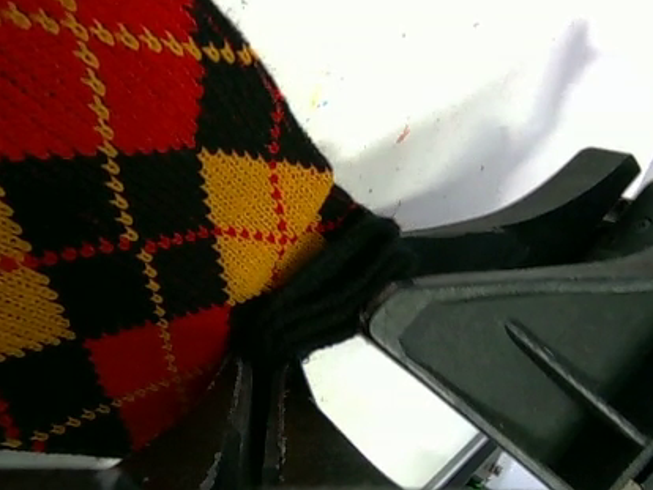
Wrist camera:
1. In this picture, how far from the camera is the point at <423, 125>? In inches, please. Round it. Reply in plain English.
From the lens, the point at <423, 125> is about 7 in away.
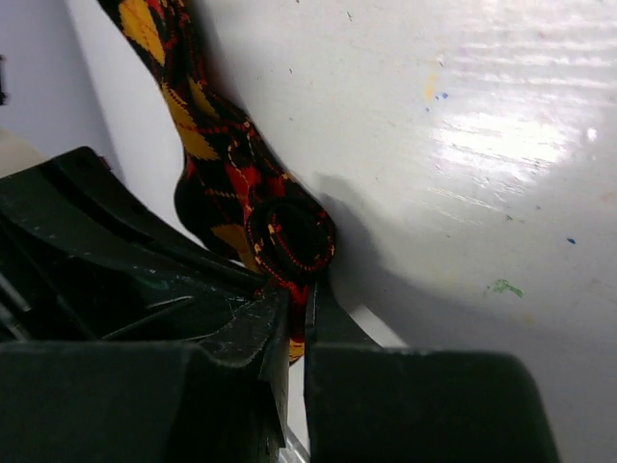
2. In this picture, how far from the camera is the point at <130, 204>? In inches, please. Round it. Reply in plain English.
From the lens, the point at <130, 204> is about 7 in away.
